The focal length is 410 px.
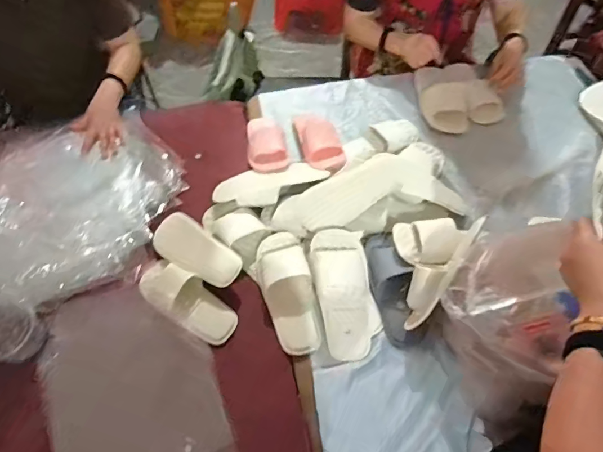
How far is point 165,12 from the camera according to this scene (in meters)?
1.929

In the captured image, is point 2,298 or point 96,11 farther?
point 96,11

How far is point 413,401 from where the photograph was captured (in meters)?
0.716

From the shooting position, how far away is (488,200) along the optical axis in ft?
3.174

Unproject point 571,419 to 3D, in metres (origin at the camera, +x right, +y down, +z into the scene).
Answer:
(0.253, 0.183, 0.392)

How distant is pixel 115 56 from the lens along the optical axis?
1074 mm

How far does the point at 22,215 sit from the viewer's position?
2.701 feet

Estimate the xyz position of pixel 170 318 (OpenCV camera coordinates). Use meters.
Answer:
(-0.251, 0.178, 0.748)

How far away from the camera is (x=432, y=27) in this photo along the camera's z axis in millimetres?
1137

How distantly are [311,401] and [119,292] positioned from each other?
424 mm

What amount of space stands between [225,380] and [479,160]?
2.547ft

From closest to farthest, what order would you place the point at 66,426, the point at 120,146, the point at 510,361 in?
the point at 510,361 → the point at 66,426 → the point at 120,146

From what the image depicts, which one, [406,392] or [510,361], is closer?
[510,361]

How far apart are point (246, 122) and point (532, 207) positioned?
2.285 feet

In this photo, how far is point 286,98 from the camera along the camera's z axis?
111.8 cm

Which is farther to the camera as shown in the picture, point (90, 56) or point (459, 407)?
point (90, 56)

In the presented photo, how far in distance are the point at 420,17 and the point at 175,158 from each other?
74.0 cm

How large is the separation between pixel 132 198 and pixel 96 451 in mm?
510

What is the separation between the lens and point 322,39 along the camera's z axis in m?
2.120

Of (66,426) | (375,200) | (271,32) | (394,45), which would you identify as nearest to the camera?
(66,426)

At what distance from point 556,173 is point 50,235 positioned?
1.109 meters

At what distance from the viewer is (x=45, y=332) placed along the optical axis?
0.719m

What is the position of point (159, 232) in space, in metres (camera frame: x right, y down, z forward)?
(-0.307, 0.015, 0.853)
